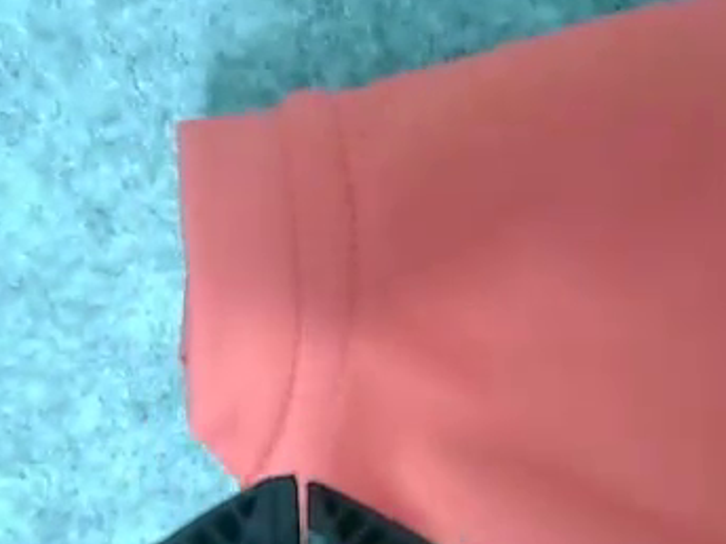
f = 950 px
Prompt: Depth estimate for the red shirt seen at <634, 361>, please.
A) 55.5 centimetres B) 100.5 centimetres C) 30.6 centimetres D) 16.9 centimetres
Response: D) 16.9 centimetres

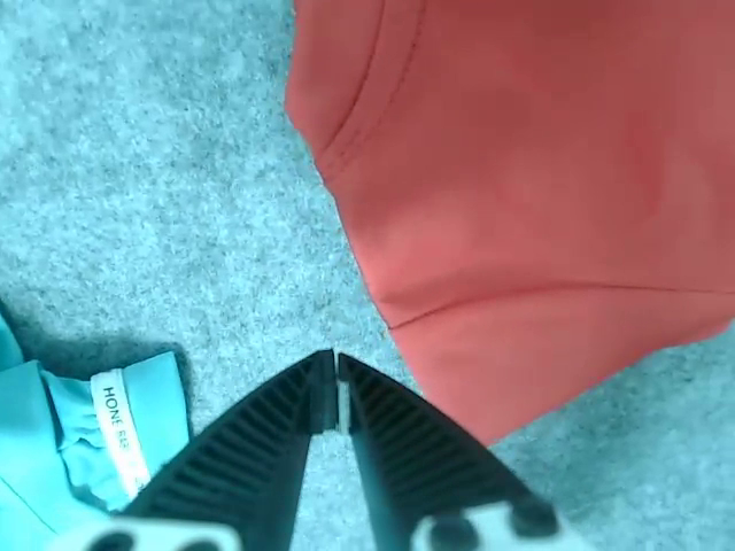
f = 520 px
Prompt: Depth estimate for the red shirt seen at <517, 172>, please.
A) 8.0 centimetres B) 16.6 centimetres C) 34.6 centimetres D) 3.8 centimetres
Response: B) 16.6 centimetres

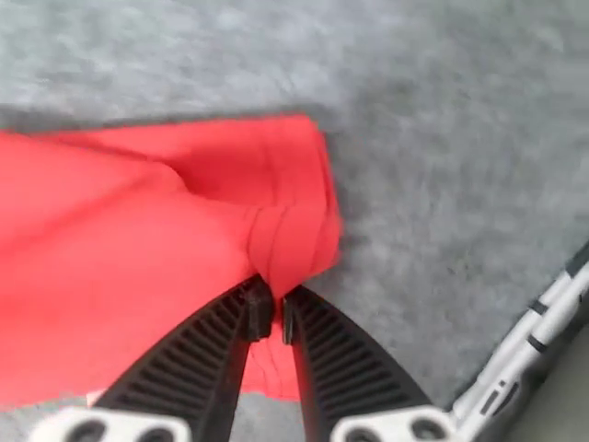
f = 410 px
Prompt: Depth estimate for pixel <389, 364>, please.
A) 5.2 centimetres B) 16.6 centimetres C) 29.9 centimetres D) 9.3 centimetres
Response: D) 9.3 centimetres

